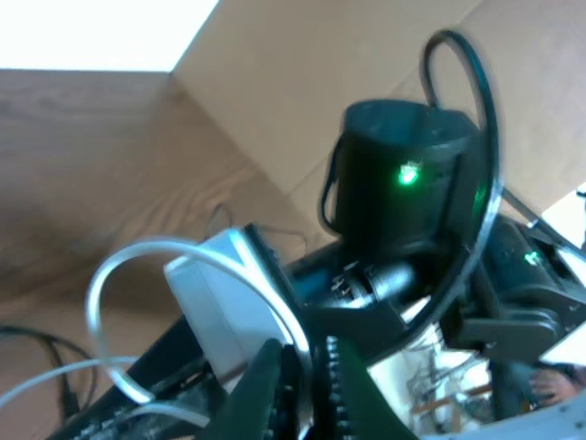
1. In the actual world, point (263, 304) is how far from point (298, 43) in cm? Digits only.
85.9
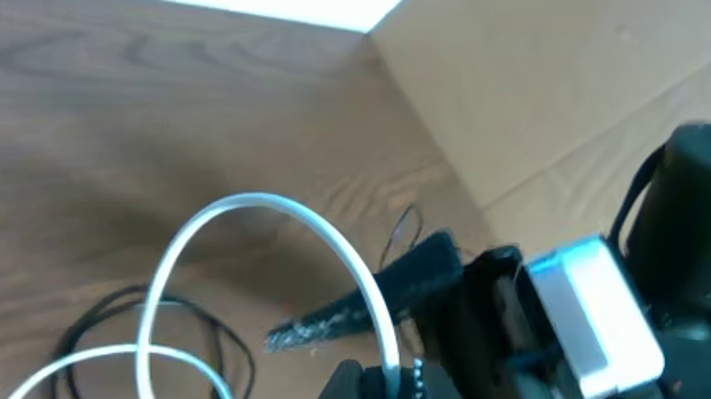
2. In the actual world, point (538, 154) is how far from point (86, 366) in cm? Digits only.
76.2
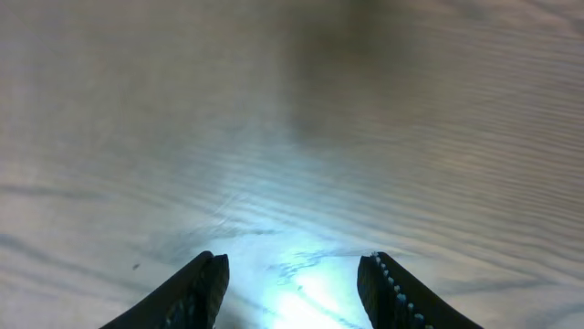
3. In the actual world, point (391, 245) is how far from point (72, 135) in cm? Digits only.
26.5
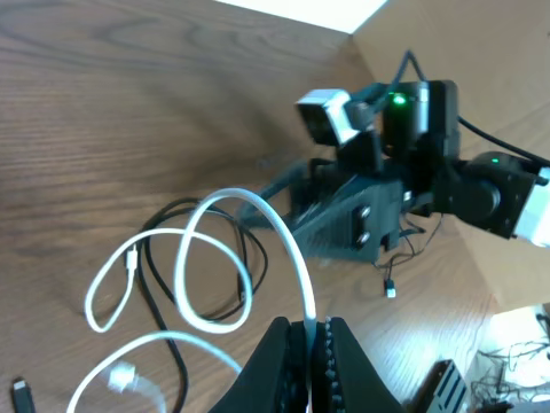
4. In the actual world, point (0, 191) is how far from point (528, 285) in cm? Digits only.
100.1
